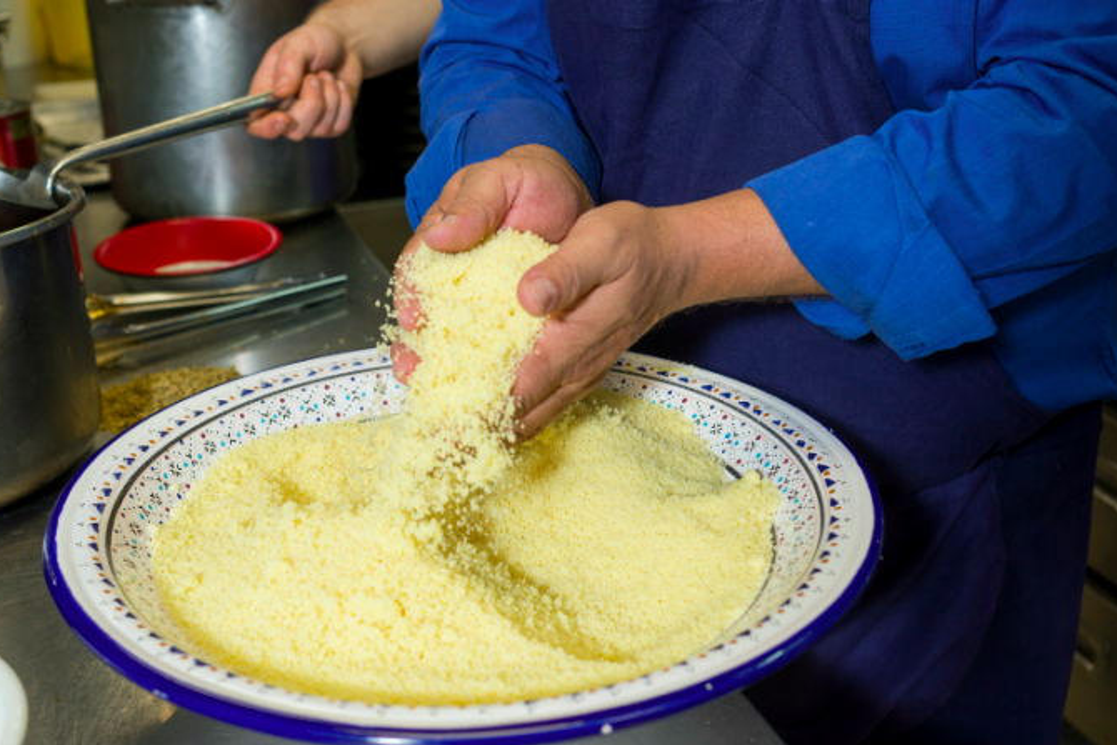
what depth is the bowl of semolina located at (459, 559) at
[inches] No need to be exact.
approximately 27 in
Compute the depth of the pile of couscous in camera coordinates. [inches] No need to be exact.
approximately 29 in
depth of the metal ladle
[inches] No need to be exact.
approximately 36 in
Let me know the depth of the shirt cuff located at (874, 252). [inches] No need to be exact.
approximately 27 in
Check: point (130, 87) nearer than 29 in to camera? Write 1 for yes and 0 for no.
0
Is the distance from the camera to point (345, 19) smaller than the distance from the camera to point (435, 504)? Write 1 for yes and 0 for no.
0
How far off is point (1039, 600) from whoever took this picture in inches? No need to be exact.
approximately 38 in
